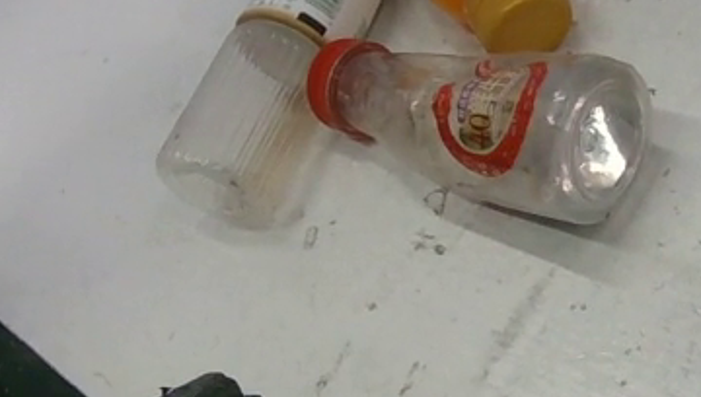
> Camera-to-point <111, 32> range?
a: 55.3 centimeters b: 25.6 centimeters c: 11.9 centimeters
a
> How much distance separates the camera from the red-capped bottle at <489, 117>?
a: 14.9 centimeters b: 27.7 centimeters
b
> What distance separates point <47, 351> from the camera?
a: 9.4 centimeters b: 19.7 centimeters c: 41.5 centimeters
c
> Does point <28, 65> or point <550, 183> sit farther from the camera?
a: point <550, 183> b: point <28, 65>
b
> between point <4, 123> and point <376, 312> which is further from camera
a: point <376, 312> b: point <4, 123>
b
> If I'm looking through this camera, how far away is point <152, 370>?
a: 37.3 centimeters b: 70.0 centimeters c: 19.9 centimeters
a
> What's the length of the vector from point <152, 370> to the red-capped bottle at <489, 117>?
a: 18.9 centimeters b: 26.9 centimeters
a
